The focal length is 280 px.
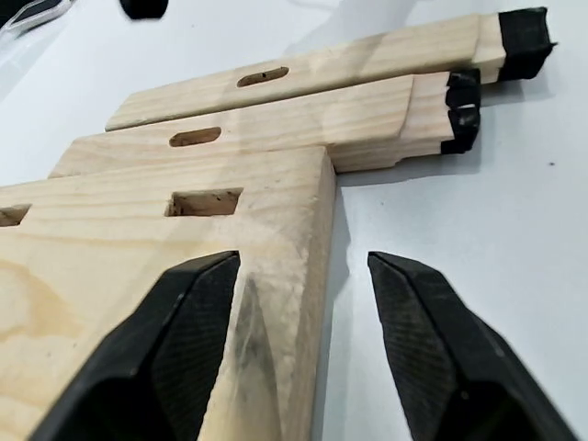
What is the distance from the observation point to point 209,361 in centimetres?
7.4

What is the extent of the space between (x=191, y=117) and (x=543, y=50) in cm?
18.0

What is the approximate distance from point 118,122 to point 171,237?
12.5 centimetres

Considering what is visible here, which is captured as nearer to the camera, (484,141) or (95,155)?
(484,141)

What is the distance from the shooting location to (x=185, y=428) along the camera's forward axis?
6.3cm

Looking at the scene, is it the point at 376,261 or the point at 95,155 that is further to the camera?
the point at 95,155

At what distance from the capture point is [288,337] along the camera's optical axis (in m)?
0.088

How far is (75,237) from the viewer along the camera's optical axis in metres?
0.137

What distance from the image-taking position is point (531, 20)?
130 millimetres

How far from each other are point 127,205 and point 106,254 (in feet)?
0.086

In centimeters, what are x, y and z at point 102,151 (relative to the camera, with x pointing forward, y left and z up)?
(17.5, 12.4, 5.6)

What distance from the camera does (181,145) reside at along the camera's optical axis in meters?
0.165

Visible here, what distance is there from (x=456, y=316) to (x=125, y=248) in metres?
0.129

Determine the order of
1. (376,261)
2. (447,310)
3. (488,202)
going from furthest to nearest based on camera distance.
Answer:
(488,202) > (376,261) > (447,310)

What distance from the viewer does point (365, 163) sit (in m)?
0.133

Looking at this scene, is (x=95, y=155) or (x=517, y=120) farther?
(x=95, y=155)

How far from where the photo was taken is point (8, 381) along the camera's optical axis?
107 mm

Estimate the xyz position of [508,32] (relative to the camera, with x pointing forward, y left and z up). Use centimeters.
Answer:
(13.1, -10.0, 9.9)

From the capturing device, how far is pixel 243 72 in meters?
0.176

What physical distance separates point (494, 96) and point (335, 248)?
4.25 inches

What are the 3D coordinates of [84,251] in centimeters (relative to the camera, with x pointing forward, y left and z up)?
(13.1, 10.1, -0.5)

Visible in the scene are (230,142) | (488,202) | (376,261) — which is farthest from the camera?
(230,142)

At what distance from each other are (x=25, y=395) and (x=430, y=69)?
0.221m
